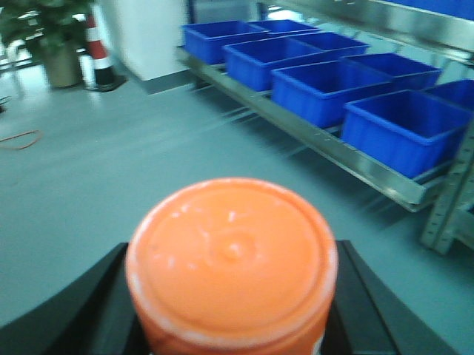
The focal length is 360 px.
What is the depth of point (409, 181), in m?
1.35
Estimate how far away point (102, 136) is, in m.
2.12
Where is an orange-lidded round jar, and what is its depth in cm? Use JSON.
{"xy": [231, 252], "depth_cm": 9.0}
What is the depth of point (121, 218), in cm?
162.6
